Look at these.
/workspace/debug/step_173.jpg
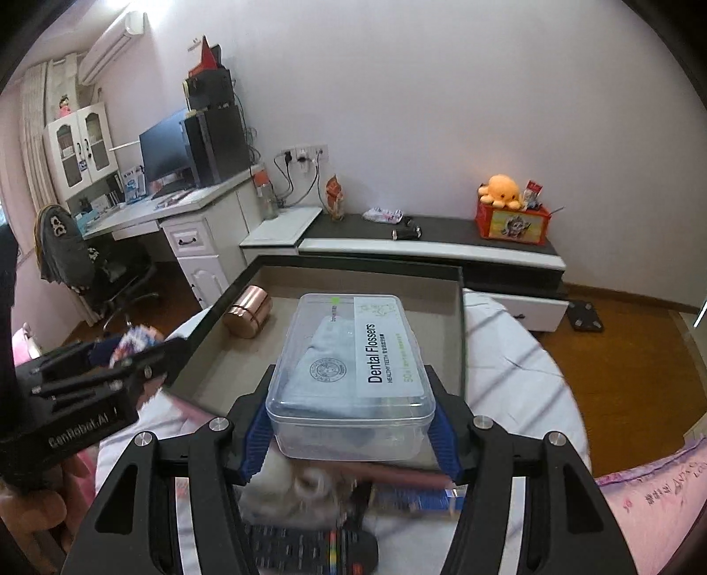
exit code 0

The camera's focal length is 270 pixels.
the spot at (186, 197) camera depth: 39.8 inches
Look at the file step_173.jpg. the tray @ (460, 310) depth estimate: 10.7 inches
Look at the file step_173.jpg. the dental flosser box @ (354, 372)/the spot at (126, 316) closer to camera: the dental flosser box @ (354, 372)
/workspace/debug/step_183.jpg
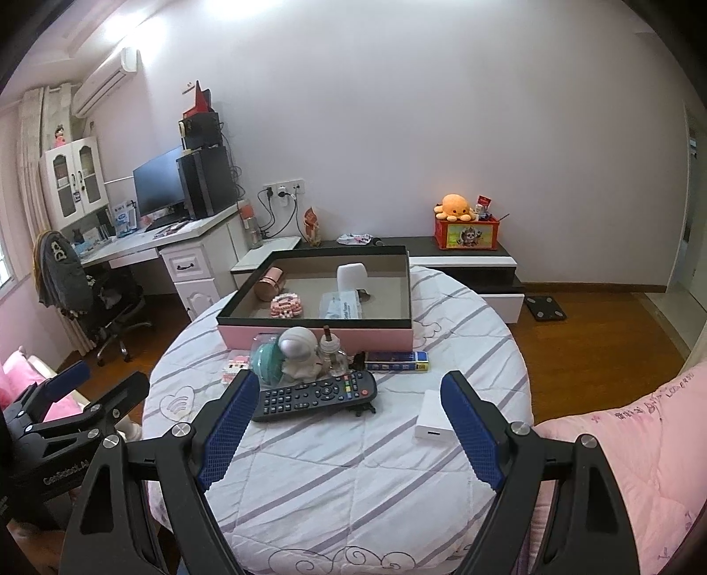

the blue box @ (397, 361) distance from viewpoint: 13.0 inches
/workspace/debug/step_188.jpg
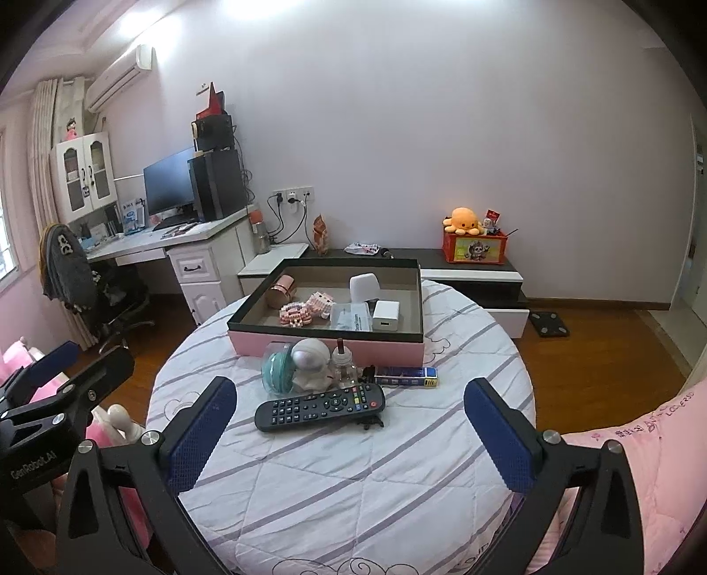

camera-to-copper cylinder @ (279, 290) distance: 18.8 inches
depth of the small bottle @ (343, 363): 12.4 inches
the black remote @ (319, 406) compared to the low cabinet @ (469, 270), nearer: the black remote
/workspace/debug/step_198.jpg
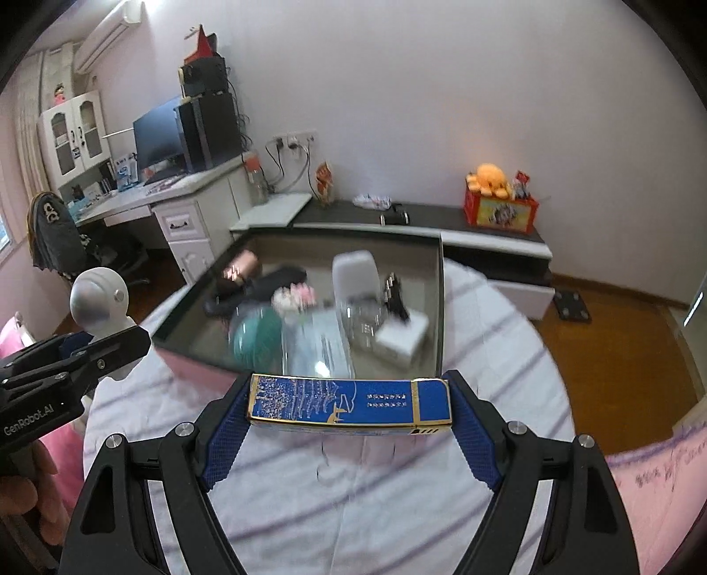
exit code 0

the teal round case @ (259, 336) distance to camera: 9.4 inches
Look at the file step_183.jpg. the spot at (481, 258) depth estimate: 48.3 inches
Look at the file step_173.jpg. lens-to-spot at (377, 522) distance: 6.4 inches
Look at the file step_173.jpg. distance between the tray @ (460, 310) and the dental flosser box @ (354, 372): 8.0 inches
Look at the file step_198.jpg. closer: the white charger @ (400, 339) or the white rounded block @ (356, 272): the white charger
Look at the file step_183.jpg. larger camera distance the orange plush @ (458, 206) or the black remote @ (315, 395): the orange plush
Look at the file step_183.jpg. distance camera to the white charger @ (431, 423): 9.5 inches
